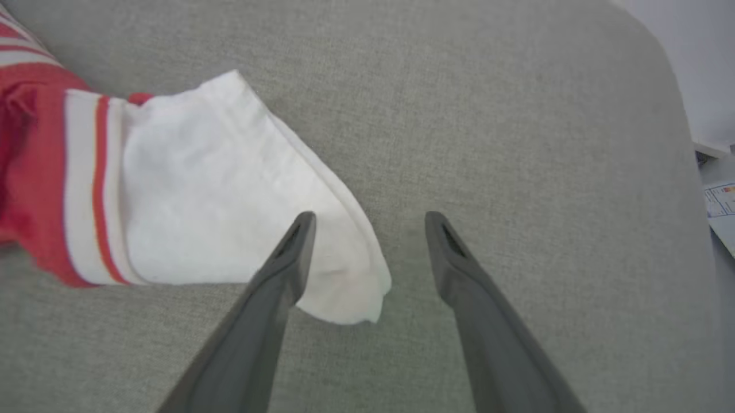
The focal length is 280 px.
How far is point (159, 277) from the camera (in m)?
0.100
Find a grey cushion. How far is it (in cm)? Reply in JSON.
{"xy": [488, 110], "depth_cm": 17.1}
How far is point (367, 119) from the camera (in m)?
0.154
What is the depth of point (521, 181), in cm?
16.1
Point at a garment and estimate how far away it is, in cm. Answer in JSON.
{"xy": [162, 184], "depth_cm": 10.0}
